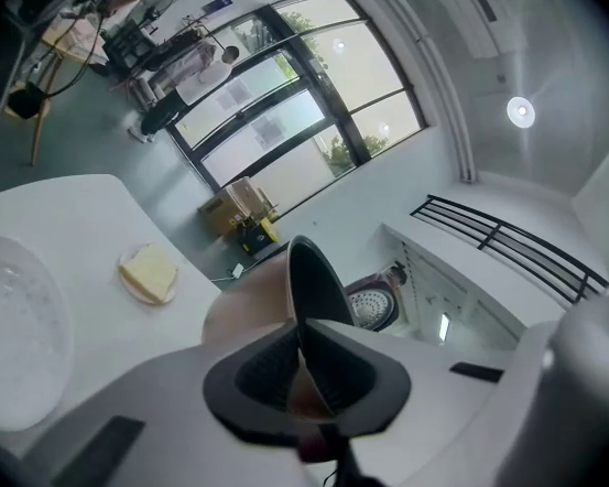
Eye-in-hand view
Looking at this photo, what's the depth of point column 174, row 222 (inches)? about 55.4 in
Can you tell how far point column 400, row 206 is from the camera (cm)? about 301.8 cm
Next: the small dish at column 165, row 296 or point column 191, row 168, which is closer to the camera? the small dish at column 165, row 296
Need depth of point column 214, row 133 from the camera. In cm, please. about 215.4 cm
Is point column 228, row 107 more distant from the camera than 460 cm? no
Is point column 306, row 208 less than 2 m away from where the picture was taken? no
